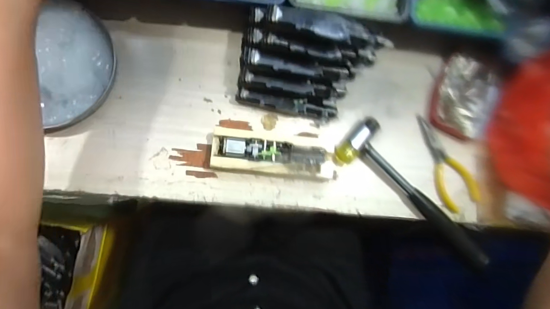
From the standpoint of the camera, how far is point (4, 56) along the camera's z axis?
0.817ft

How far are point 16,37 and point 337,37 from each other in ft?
0.881

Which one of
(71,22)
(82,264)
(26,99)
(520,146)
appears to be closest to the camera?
(26,99)

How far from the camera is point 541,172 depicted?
0.404 meters

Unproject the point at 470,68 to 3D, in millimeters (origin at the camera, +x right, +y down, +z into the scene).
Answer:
(262, -115, 450)

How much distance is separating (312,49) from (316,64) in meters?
0.019

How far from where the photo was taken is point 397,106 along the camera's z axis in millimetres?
437

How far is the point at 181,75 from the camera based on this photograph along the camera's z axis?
39.4cm

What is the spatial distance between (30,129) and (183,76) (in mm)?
167

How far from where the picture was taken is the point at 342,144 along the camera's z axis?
0.398m

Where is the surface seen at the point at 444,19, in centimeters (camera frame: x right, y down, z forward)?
(21.4, -17.0, 42.4)

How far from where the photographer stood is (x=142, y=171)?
0.372 m

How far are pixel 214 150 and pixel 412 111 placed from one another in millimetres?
260

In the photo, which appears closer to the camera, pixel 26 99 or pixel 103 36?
pixel 26 99

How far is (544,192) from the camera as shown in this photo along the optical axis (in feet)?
1.319

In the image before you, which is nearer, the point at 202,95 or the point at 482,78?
the point at 202,95

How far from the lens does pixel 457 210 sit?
1.403ft

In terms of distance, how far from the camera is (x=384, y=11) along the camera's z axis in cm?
39.4

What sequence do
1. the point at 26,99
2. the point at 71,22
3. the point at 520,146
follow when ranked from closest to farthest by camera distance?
the point at 26,99
the point at 71,22
the point at 520,146

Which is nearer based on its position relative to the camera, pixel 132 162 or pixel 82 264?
pixel 132 162

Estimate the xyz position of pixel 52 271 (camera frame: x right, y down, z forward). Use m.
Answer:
(-0.507, 0.266, 0.764)

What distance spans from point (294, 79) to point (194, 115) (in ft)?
0.402

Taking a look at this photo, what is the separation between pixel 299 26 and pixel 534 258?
1.310 feet
